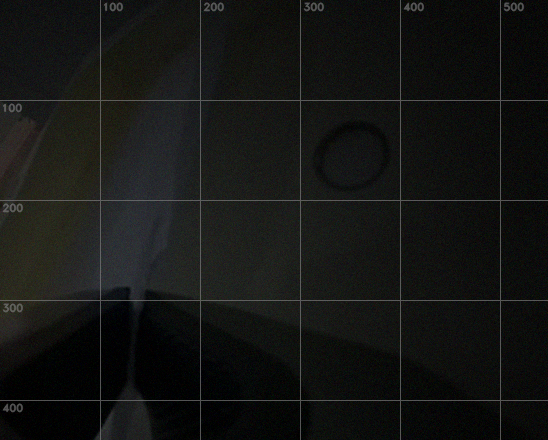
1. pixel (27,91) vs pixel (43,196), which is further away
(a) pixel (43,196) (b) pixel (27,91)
b
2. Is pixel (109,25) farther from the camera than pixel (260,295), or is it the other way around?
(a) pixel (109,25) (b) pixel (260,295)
a
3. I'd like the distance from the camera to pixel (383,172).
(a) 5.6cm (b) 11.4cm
b
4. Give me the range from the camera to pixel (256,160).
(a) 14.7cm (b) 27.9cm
a
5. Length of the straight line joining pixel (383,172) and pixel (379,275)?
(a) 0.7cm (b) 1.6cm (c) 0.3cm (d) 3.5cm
d
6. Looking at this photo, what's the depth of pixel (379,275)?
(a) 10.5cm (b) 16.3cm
a
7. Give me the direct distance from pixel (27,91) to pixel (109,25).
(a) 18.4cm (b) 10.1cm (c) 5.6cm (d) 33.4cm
d
